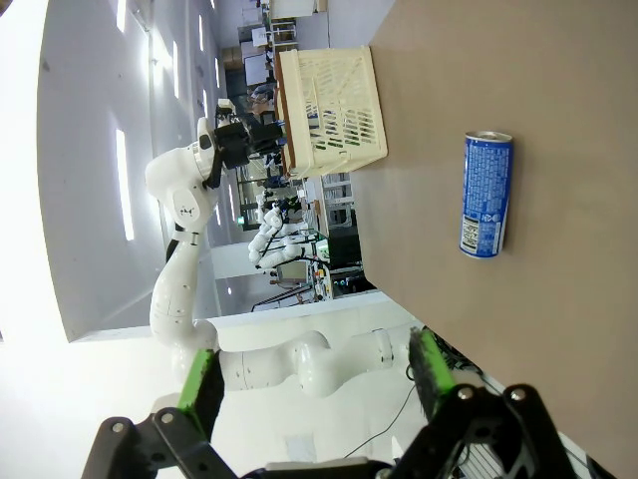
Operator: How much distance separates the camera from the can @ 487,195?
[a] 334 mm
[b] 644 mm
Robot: [a]
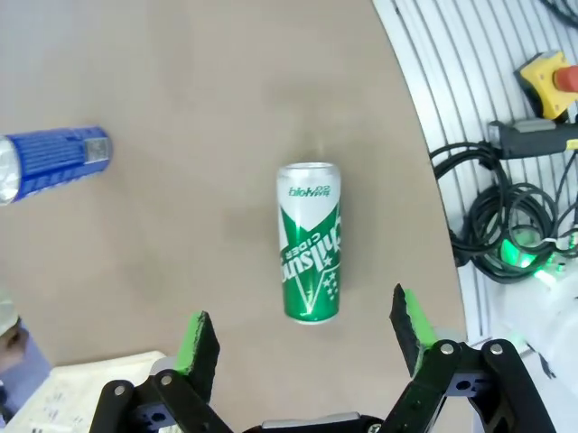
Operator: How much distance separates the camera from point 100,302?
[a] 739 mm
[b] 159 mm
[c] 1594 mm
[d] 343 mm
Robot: [d]
